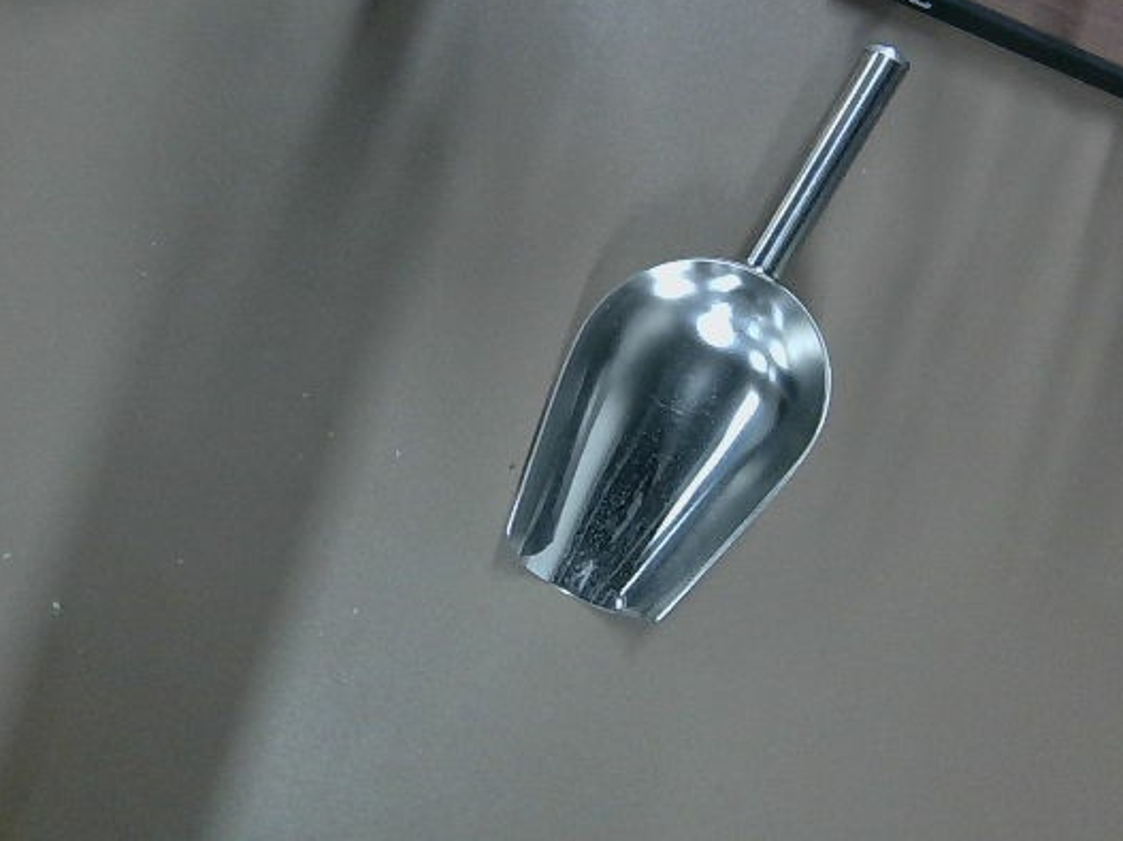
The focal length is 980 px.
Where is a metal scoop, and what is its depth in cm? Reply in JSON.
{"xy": [689, 403], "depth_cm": 37.9}
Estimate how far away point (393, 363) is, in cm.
39.3
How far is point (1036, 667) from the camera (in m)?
0.41
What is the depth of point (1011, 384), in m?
0.42
